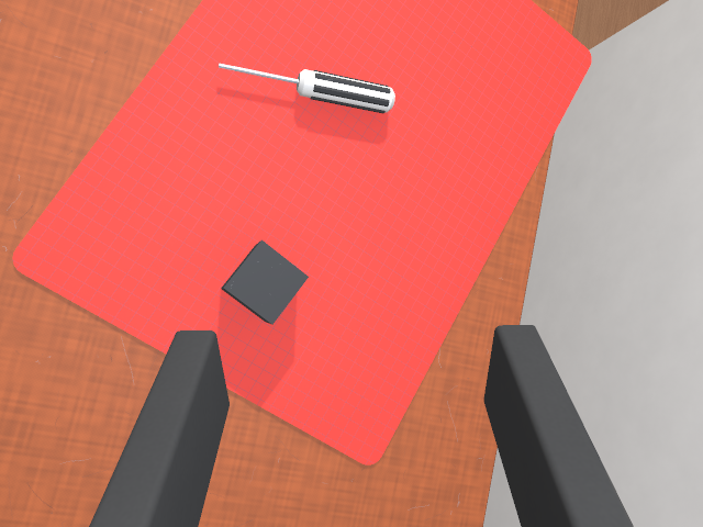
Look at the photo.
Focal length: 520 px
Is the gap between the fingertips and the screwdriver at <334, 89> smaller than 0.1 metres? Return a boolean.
false
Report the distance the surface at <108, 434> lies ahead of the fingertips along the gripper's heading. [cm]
13.6 centimetres forward.
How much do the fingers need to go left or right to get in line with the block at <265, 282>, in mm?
I'd say 53 millimetres to the left.
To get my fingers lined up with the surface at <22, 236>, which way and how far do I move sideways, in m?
That's 0.203 metres to the left.
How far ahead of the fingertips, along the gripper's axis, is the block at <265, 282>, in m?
Something like 0.180 metres.
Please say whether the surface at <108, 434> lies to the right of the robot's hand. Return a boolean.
false
